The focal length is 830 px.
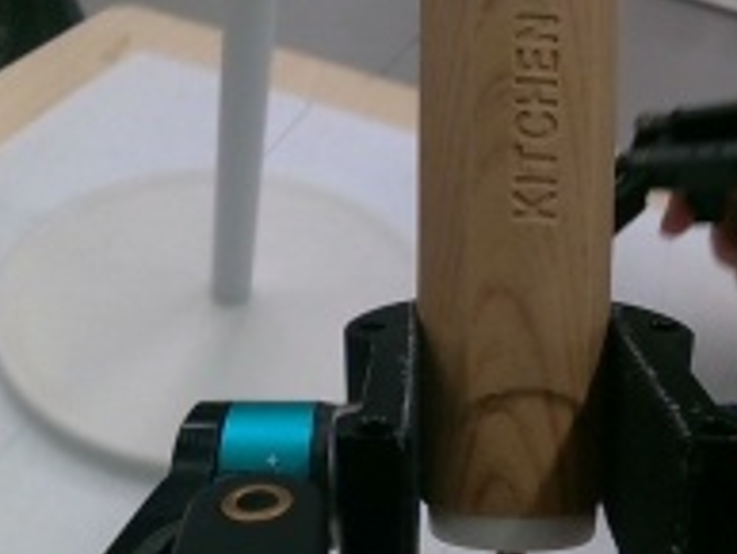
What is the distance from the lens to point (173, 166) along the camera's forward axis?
19.45 inches

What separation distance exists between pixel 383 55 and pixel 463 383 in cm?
205.2

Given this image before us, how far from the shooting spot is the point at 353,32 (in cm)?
215.1

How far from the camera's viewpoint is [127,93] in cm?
55.4

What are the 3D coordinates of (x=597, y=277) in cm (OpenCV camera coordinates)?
(2.7, 0.0, 9.7)

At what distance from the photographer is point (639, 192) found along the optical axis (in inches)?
14.90

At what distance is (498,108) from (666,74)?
234.9 centimetres

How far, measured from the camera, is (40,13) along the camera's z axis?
1.303 meters

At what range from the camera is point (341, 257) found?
0.432 meters

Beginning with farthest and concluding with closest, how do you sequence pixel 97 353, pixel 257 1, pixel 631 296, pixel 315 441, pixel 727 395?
pixel 631 296, pixel 727 395, pixel 97 353, pixel 257 1, pixel 315 441

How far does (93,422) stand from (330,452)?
0.278 metres

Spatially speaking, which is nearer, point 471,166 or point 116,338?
point 471,166

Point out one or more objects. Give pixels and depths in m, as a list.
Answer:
- handle (513, 204): 0.095 m

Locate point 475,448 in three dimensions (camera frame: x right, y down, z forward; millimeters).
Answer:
(13, 20, 96)

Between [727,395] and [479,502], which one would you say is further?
[727,395]

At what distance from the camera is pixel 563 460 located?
9.5 centimetres

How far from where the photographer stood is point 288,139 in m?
0.533
